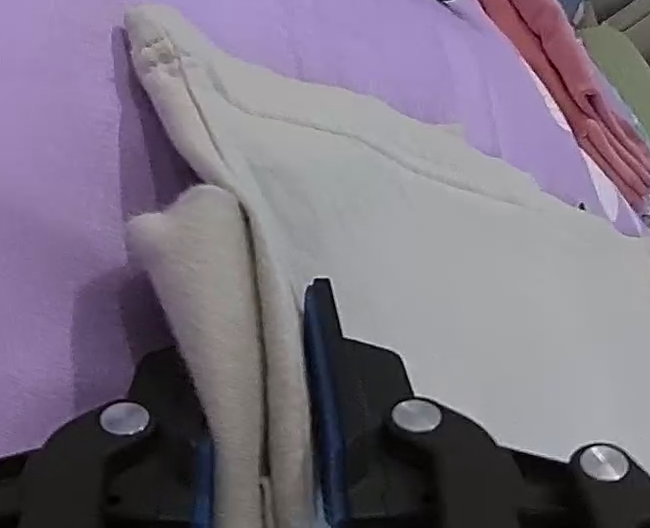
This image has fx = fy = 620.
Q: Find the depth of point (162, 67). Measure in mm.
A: 129 millimeters.
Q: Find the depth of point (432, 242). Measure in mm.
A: 182 millimeters.
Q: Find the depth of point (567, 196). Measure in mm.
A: 340 millimeters.
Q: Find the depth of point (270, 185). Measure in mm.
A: 140 millimeters.
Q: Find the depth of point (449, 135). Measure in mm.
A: 236 millimeters.
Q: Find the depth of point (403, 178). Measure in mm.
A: 185 millimeters.
